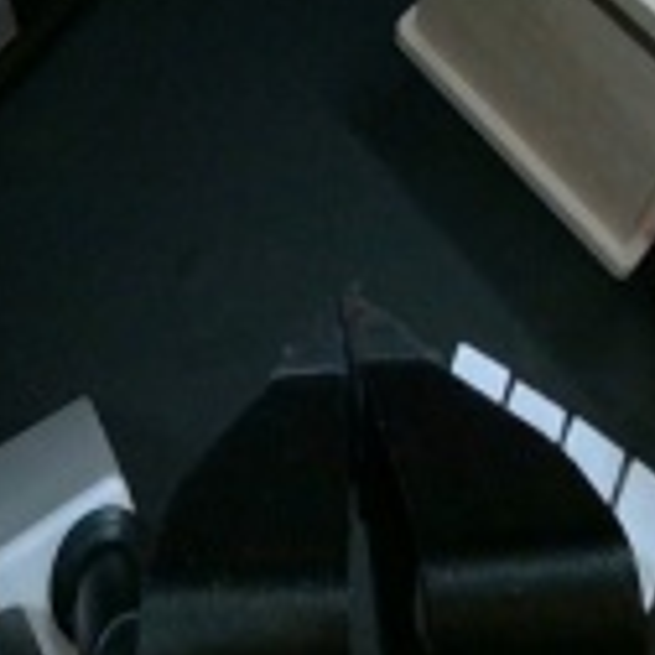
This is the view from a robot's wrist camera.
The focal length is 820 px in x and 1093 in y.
The worktop @ 215,174 is further than the point at 647,49 by how much?
A. 68 mm B. 133 mm C. 35 mm
A.
Report the depth value at the point at 231,309.
A. 488 mm B. 686 mm C. 347 mm D. 246 mm
C.
Now find how far the worktop @ 215,174 is from the point at 439,278.
A. 55 mm B. 14 mm C. 107 mm D. 28 mm
C.
How far apart, point to point, are the point at 558,12 and the point at 38,70?
A. 472 mm B. 1835 mm C. 930 mm D. 239 mm
D.
Who is nearer to the camera, the point at 38,70 or the point at 590,49?
A. the point at 38,70 B. the point at 590,49
B.
